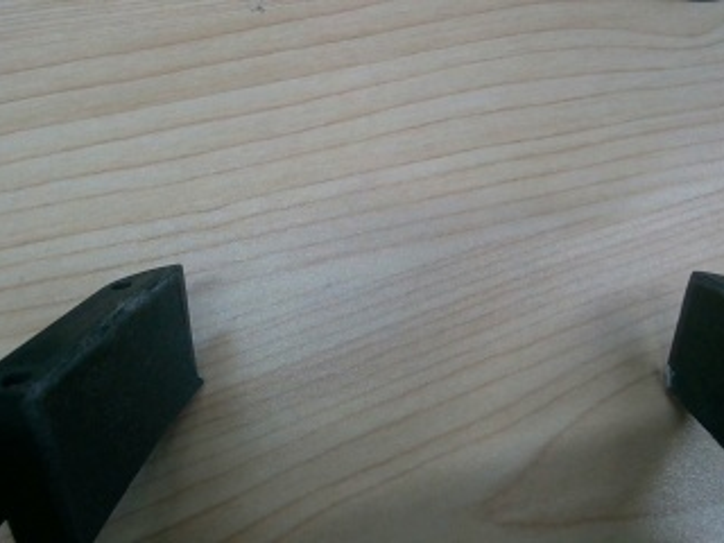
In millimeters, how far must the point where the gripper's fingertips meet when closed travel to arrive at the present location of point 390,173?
32

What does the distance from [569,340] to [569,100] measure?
0.214ft

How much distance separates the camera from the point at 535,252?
10.7 cm

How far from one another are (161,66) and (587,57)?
0.377 ft

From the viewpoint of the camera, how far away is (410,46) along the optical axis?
0.440 feet

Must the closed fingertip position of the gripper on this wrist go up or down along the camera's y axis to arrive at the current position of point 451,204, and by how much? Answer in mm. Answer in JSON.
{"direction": "up", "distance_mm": 23}

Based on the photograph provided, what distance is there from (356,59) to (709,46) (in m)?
0.098

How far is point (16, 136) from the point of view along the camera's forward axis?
125mm

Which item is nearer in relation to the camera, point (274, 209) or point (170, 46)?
point (274, 209)

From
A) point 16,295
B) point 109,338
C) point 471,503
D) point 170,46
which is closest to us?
point 109,338

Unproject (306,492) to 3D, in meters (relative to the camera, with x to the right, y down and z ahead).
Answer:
(-0.010, 0.040, 0.089)

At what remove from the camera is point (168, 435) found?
0.094 metres

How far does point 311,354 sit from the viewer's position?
0.326 feet

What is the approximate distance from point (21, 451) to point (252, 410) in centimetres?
4.4

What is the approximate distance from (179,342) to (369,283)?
4.1 cm

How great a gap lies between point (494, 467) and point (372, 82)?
0.318 ft

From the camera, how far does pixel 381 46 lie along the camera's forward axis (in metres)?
0.134

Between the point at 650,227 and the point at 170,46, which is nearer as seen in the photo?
the point at 650,227

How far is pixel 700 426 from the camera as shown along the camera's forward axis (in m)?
0.090

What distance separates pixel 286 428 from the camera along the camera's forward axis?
93 mm

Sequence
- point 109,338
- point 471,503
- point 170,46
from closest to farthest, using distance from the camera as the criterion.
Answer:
point 109,338, point 471,503, point 170,46

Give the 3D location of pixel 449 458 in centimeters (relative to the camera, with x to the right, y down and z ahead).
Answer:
(1.6, 3.5, 9.0)

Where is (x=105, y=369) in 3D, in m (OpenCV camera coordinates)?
(-0.033, 0.013, 0.064)

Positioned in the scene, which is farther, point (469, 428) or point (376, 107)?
point (376, 107)

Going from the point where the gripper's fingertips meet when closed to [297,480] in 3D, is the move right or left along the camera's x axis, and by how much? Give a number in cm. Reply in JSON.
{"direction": "left", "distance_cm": 2.7}

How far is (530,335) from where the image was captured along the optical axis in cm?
9.9

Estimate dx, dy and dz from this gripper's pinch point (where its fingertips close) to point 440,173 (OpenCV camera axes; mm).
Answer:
(4, -31, 4)
